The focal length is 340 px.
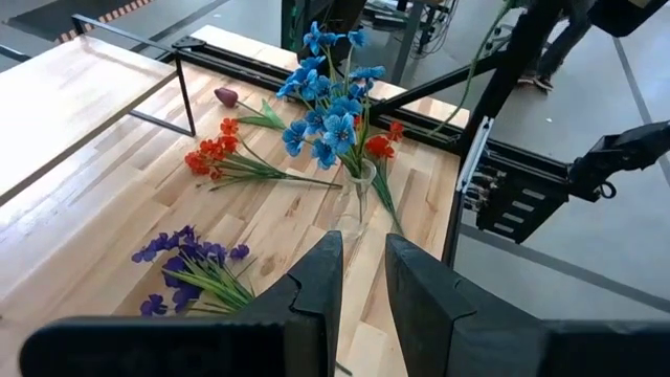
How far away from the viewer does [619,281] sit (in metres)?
1.631

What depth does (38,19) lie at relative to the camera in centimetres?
242.3

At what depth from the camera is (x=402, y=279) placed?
8.9cm

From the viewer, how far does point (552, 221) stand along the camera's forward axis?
1823 millimetres

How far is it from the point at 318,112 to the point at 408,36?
1457mm

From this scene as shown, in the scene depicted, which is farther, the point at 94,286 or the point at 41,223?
the point at 41,223

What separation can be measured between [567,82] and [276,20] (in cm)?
250.7

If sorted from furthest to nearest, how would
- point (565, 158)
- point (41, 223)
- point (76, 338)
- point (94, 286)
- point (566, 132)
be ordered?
point (566, 132)
point (565, 158)
point (41, 223)
point (94, 286)
point (76, 338)

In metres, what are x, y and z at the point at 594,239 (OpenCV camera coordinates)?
(1.368, 0.255, 1.785)

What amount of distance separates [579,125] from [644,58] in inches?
70.41

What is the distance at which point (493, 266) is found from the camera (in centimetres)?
158.4

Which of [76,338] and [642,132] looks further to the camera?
[642,132]

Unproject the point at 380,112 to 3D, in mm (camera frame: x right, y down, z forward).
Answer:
(95, -172, 742)

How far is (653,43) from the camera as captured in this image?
11.856ft

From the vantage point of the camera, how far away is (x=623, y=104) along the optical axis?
2.717m

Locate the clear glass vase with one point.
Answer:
(356,204)

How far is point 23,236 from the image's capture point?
1.618 ft

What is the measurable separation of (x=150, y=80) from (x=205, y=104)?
0.207 metres
